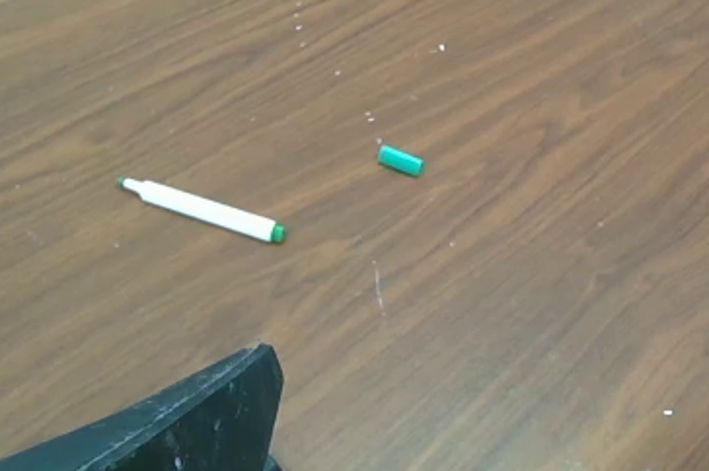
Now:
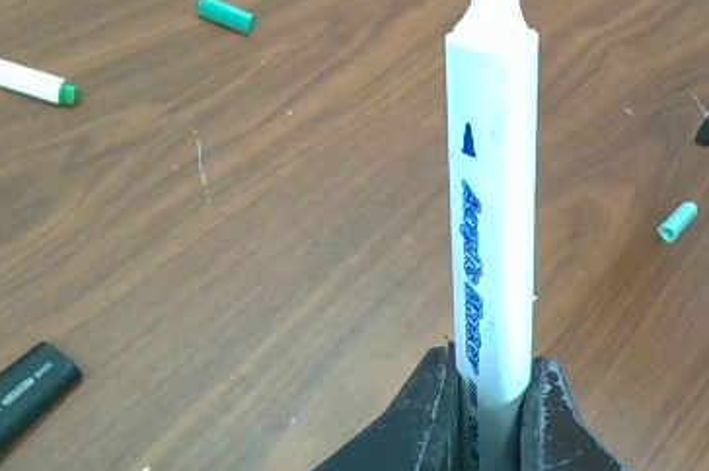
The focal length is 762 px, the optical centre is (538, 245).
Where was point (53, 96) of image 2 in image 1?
[266, 235]
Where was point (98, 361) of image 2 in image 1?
[294, 460]
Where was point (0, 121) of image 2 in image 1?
[226, 257]
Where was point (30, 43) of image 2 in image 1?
[250, 192]
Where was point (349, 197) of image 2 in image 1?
[502, 318]
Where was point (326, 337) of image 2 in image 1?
[481, 445]
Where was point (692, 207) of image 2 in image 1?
out of view
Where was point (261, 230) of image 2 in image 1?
[428, 348]
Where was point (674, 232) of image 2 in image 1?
out of view
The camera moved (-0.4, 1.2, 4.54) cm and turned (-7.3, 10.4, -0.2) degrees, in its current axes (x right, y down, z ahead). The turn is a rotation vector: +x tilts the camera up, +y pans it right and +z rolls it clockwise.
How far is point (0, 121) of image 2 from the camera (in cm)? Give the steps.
In image 1: (226, 257)
Lens distortion: too large to triangulate
Depth by eye ≈ 37.6 cm
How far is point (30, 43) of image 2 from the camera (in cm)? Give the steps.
In image 1: (250, 192)
Lens distortion: too large to triangulate
Depth by eye ≈ 39.9 cm
